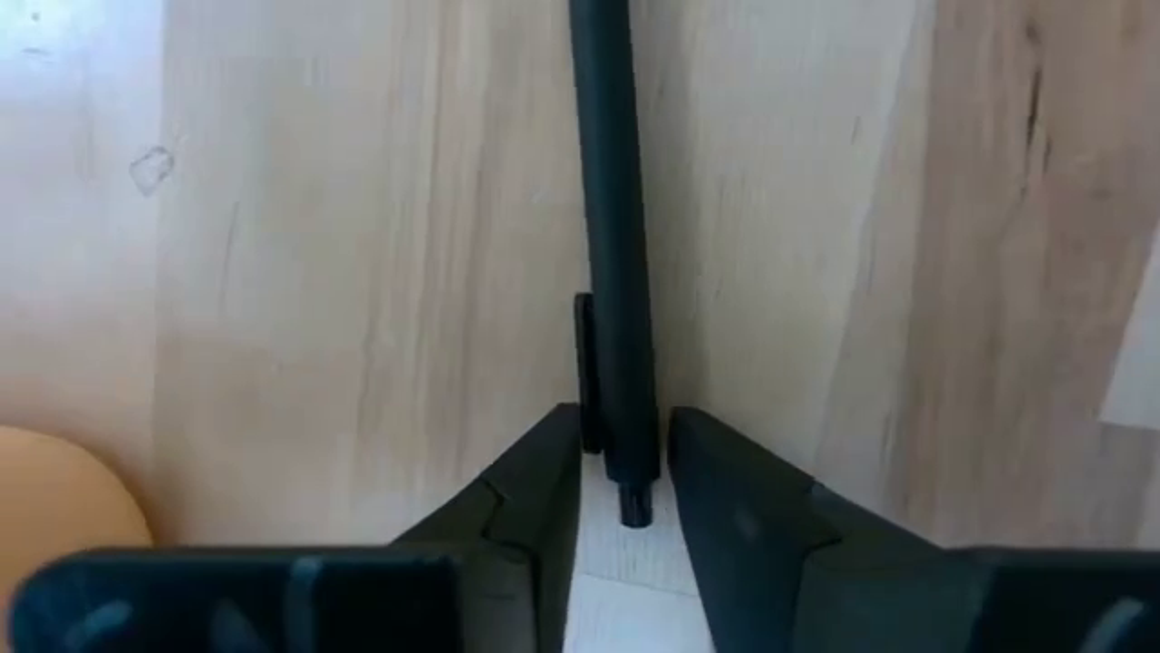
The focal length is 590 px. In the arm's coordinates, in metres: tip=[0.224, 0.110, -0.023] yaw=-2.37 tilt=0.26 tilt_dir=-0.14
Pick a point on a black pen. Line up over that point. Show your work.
Black pen: pixel (609, 216)
Where the gripper would land: (638, 433)
Offset right in the picture ~ -0.004 m
Offset up in the picture ~ 0.039 m
Picture right, in the arm's axes = (cos(yaw), sin(yaw)) = (cos(-2.37), sin(-2.37)) = (-0.717, -0.697)
Picture up, in the arm's axes = (-sin(yaw), cos(yaw)) = (0.697, -0.717)
Move = offset right * picture right + offset up * picture up = -0.004 * (-0.717, -0.697) + 0.039 * (0.697, -0.717) = (0.030, -0.025) m
Target = tip + move = (0.224, 0.110) + (0.030, -0.025) = (0.254, 0.085) m
Length of the move = sqrt(0.030**2 + (-0.025)**2) = 0.039 m
Lined up to begin with (within 0.02 m)? 0.039 >= 0.02, so no
